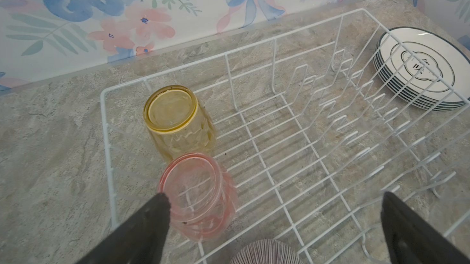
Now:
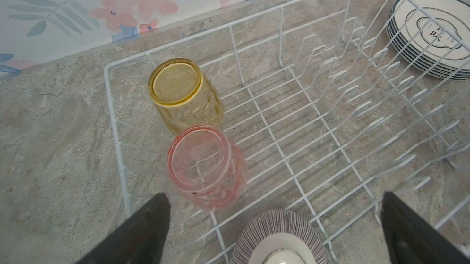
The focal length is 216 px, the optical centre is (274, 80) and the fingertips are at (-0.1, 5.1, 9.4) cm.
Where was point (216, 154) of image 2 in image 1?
[207, 181]
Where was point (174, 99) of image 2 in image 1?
[168, 125]
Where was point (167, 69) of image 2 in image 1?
[163, 95]
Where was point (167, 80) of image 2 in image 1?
[162, 106]
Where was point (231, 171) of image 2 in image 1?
[221, 200]
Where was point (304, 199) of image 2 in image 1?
[293, 228]
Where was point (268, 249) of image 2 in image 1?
out of view
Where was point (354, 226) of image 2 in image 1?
[342, 257]
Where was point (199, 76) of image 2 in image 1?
[194, 103]
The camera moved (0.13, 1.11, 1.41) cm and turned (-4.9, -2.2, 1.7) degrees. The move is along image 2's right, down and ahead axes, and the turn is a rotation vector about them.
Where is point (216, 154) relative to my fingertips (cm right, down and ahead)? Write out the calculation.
Same point in image 1: (207, 181)
Lens distortion: small
Corrected for the turn = (207, 181) rotated by (4.9, 2.2, -1.7) degrees = (221, 160)
Parallax in y = 160 - 154 = 6 px, too small to triangulate
Estimated depth ≈ 22.2 cm
Right of the camera ≈ -6.0 cm
Down from the camera ≈ 7.1 cm
Offset = (right, down, depth) - fingertips = (-6.0, 7.1, 22.2) - (-0.1, 5.1, 9.4) = (-5.9, 2.0, 12.8) cm
Between the fingers? no
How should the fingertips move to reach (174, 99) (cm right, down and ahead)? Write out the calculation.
Same point in image 1: (168, 125)
Lens distortion: small
Corrected for the turn = (168, 125) rotated by (4.9, 2.2, -1.7) degrees = (181, 108)
Parallax in y = 108 - 99 = 9 px, too small to triangulate
Estimated depth ≈ 24.7 cm
Right of the camera ≈ -11.5 cm
Down from the camera ≈ 2.0 cm
Offset = (right, down, depth) - fingertips = (-11.5, 2.0, 24.7) - (-0.1, 5.1, 9.4) = (-11.4, -3.1, 15.3) cm
Between the fingers? no
